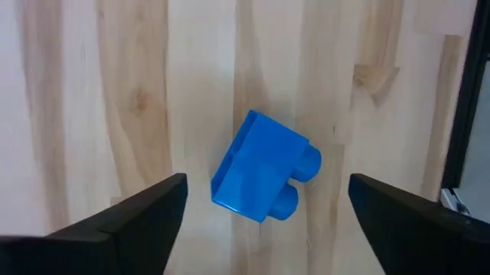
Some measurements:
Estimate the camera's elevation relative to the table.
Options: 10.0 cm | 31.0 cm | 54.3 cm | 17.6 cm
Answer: 17.6 cm
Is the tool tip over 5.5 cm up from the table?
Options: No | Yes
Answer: Yes
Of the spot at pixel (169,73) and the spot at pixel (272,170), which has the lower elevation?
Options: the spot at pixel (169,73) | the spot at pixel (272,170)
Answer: the spot at pixel (169,73)
